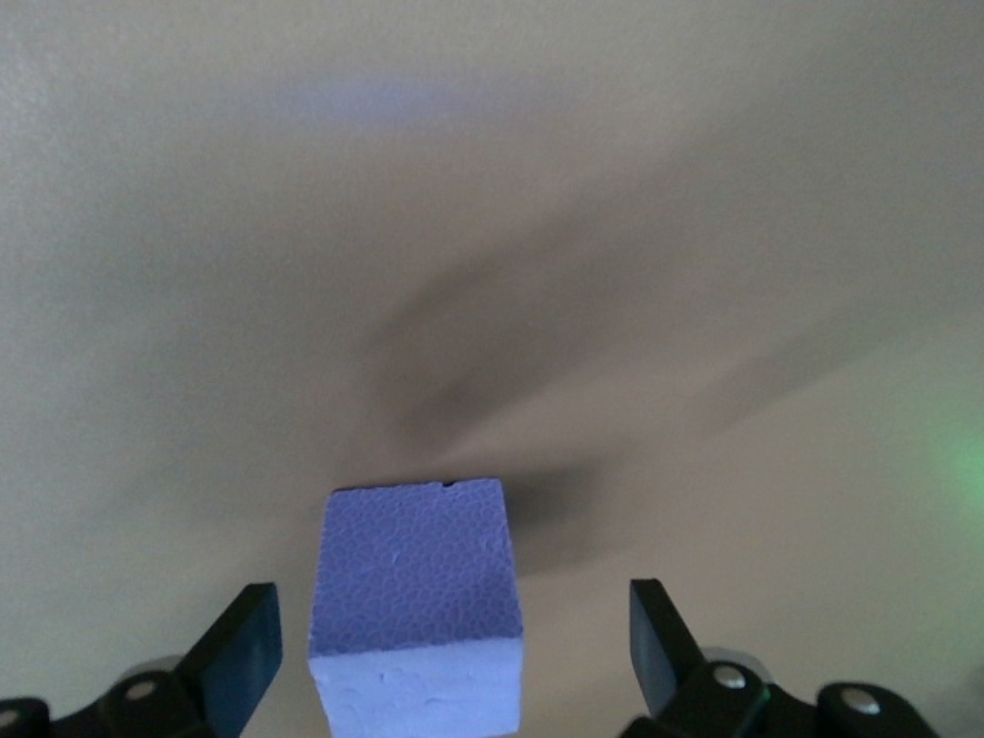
> The purple block near <415, 644> sideways from the fingers: how far? Give it in centimeters. Round it. Answer in a sentence.
It comes to 1 centimeter left.
